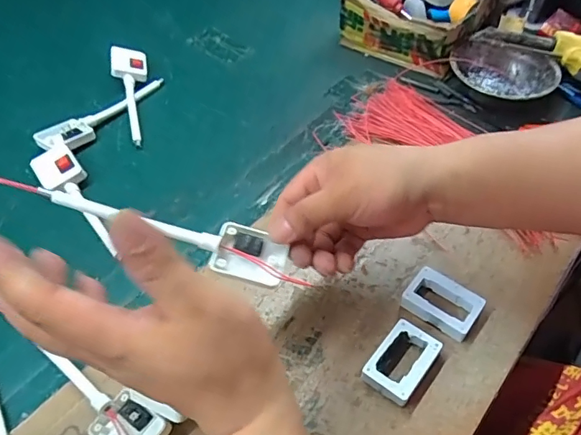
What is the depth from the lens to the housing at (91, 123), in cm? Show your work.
Opposite edges: (34, 142), (164, 83)
Actual span across the line of sight ≈ 15.9 cm
Span in pixels = √((164 − 34)² + (142 − 83)²) = 143 px
Focal length ≈ 470 px
Depth = focal length × actual span ÷ span in pixels = 470 × 15.9 ÷ 143 = 52.3 cm
